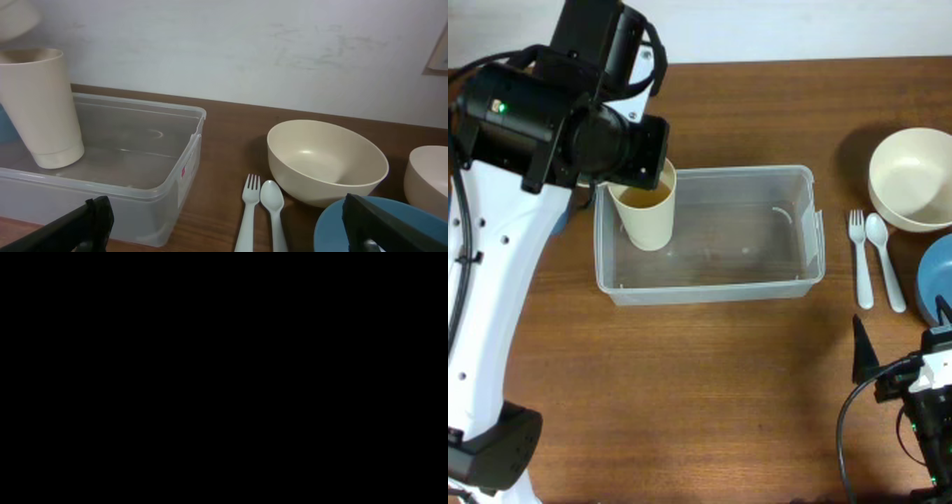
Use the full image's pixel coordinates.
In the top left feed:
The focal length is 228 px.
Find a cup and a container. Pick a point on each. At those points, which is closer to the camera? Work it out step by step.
Cup: pixel (42, 105), depth ≈ 30.9 cm
Container: pixel (189, 149), depth ≈ 27.0 cm
Depths: 27.0 < 30.9
Closer to the camera: container
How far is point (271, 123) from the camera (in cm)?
53.8
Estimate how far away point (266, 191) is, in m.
0.33
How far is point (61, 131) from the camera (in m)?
0.34
